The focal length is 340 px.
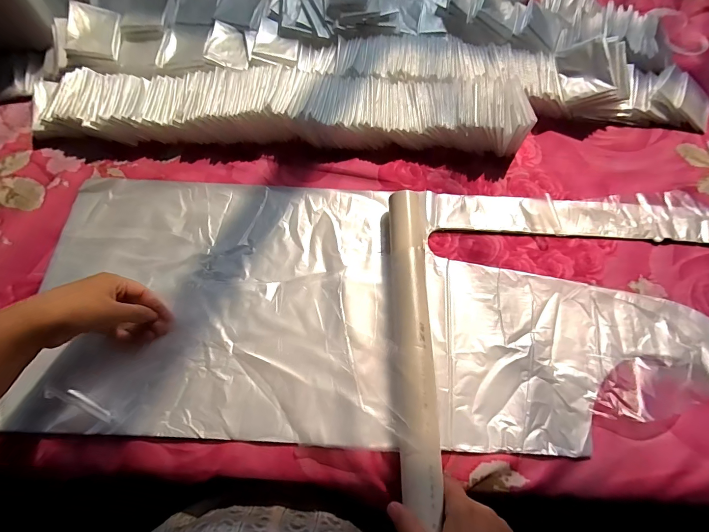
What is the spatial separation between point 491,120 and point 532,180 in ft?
0.344

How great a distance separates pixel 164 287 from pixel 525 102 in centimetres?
51.1

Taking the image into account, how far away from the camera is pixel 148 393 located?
1.196 ft

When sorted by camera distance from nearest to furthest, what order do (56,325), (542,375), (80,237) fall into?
1. (56,325)
2. (542,375)
3. (80,237)

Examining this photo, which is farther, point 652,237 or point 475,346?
point 652,237

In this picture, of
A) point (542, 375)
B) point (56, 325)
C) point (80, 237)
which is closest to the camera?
point (56, 325)

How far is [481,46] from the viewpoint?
1.667 ft

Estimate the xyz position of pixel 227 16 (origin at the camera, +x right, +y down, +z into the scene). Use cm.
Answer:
(-19.2, -37.8, 50.9)

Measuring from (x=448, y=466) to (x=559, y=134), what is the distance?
1.580ft

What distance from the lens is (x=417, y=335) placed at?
1.159 ft

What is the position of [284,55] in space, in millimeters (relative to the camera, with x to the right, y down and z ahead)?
(-102, -305, 486)

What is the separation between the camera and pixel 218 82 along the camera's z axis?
1.524 ft

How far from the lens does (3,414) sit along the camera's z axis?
352 millimetres

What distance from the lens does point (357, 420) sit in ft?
1.140

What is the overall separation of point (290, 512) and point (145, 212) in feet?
1.332

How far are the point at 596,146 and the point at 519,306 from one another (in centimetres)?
29.0

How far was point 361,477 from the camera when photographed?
33.7 cm

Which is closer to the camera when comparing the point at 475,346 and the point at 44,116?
the point at 475,346

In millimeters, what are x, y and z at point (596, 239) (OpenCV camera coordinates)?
(316, -35, 439)

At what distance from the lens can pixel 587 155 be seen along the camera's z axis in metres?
0.487

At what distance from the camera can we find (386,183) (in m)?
0.468

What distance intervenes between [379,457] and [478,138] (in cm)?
40.8

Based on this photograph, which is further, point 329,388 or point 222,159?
point 222,159
